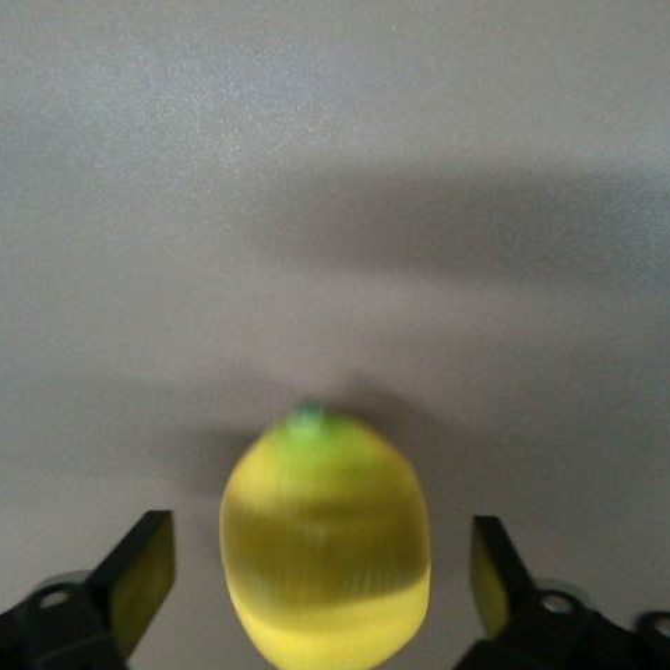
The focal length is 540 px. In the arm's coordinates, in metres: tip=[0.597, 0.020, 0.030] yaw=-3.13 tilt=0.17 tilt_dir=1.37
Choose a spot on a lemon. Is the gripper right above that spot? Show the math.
Lemon: at (325, 536)
Going straight down, the gripper lands at: (323, 545)
Offset right in the image ≈ 0.004 m
Offset up in the image ≈ 0.022 m
Image right, in the arm's axes = (cos(yaw), sin(yaw)) = (cos(-3.13), sin(-3.13)) = (-1.000, -0.012)
Image up, in the arm's axes = (-sin(yaw), cos(yaw)) = (0.012, -1.000)
Move = offset right * image right + offset up * image up = 0.004 * (-1.000, -0.012) + 0.022 * (0.012, -1.000) = (-0.004, -0.022) m
Goal = tip + move = (0.597, 0.020) + (-0.004, -0.022) = (0.593, -0.002) m
Distance to move = sqrt((-0.004)^2 + (-0.022)^2) = 0.022 m
Lined up (within 0.02 m)? 0.022 >= 0.02, so no
